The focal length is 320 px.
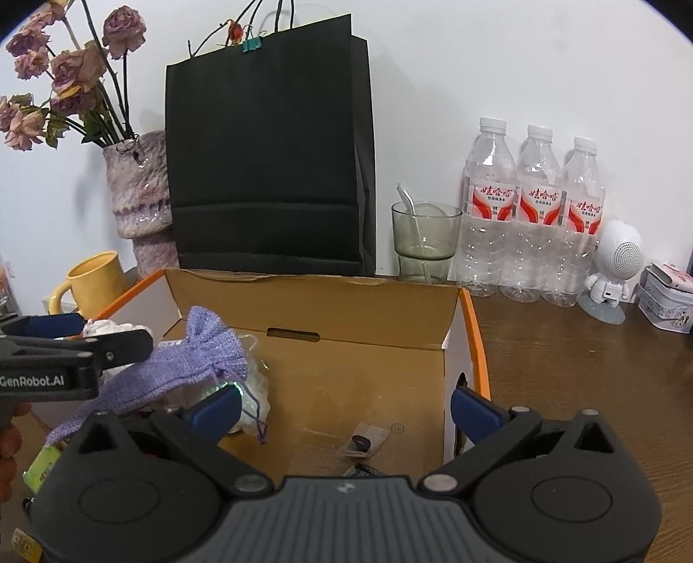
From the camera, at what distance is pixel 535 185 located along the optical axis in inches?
12.07

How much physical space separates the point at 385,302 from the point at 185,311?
23.9 cm

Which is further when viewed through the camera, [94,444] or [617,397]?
[617,397]

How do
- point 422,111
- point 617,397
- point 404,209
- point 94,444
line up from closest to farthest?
1. point 94,444
2. point 617,397
3. point 422,111
4. point 404,209

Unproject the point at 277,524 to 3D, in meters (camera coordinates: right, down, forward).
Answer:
(-0.011, 0.035, 0.044)

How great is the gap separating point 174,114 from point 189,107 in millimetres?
24

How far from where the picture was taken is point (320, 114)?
0.268m

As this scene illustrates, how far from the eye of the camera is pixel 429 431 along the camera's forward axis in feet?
0.742

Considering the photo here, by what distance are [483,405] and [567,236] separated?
0.338 metres

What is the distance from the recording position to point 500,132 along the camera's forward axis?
0.983 feet

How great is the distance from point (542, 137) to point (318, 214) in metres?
0.281

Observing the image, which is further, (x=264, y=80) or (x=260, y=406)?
(x=264, y=80)

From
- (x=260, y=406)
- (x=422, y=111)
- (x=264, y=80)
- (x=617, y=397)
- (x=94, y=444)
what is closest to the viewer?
(x=94, y=444)

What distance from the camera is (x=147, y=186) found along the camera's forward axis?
0.361 metres

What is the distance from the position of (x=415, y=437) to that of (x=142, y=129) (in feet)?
2.056

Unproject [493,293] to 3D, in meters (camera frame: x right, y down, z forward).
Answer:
(0.198, -0.024, 0.404)

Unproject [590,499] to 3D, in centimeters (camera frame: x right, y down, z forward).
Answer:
(4.6, 3.6, 4.0)

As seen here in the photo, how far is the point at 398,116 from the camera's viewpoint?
0.351 m

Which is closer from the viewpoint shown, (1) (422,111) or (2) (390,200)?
(1) (422,111)

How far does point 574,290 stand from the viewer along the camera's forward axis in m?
0.369

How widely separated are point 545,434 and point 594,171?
38.4cm

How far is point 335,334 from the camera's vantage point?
0.323 m

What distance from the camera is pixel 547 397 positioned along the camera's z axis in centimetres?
24.3
